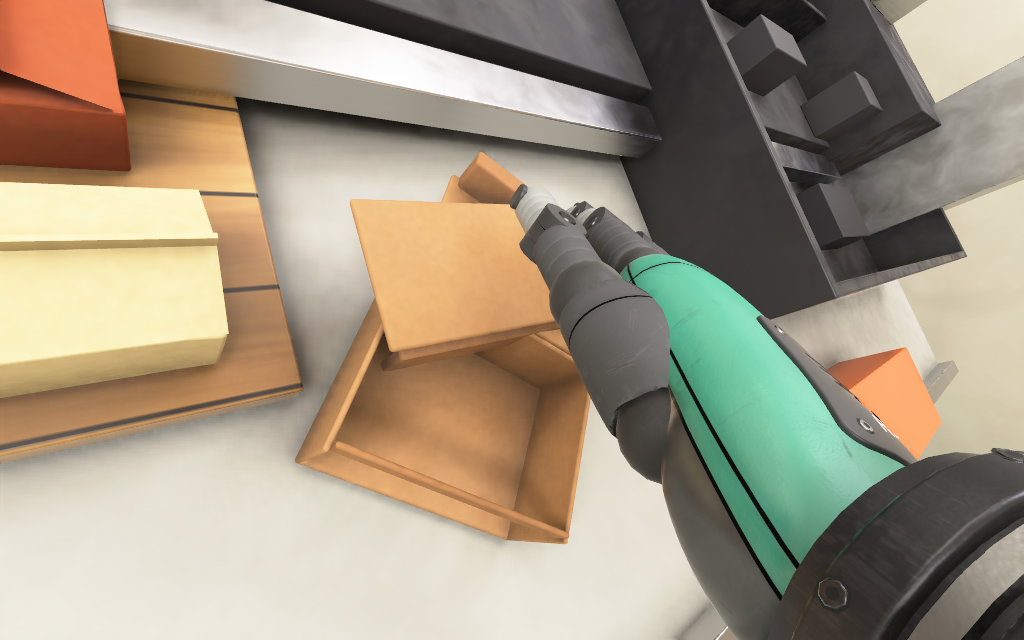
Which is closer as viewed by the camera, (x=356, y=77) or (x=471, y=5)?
(x=356, y=77)

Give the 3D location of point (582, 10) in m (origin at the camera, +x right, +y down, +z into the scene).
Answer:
(0.064, -0.281, 0.419)

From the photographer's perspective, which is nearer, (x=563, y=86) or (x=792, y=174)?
(x=563, y=86)

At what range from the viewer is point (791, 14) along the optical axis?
720 millimetres

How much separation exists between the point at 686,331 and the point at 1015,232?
278.8 centimetres

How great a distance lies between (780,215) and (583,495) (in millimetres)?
275

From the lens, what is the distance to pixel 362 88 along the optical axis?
26.4 centimetres

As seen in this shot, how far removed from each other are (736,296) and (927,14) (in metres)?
2.955

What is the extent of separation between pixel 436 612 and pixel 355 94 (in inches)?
11.31

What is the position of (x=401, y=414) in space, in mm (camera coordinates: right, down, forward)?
(-61, 53, 256)

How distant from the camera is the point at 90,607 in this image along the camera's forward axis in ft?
0.554

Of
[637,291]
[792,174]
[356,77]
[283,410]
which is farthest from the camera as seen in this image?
[792,174]

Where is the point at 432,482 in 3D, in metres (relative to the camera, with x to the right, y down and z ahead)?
(-0.034, 0.069, 0.197)

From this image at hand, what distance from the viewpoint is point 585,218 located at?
7.50 inches

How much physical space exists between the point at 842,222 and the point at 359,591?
0.783 meters

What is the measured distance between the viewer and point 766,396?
80 millimetres

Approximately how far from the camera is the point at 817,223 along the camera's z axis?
693mm

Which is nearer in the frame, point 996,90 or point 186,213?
point 186,213

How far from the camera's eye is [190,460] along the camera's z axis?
0.199 metres

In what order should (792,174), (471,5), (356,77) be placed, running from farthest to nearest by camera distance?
(792,174)
(471,5)
(356,77)

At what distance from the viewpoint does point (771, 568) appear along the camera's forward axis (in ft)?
0.214

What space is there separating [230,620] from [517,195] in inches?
8.18

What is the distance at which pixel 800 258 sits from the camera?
37.1cm
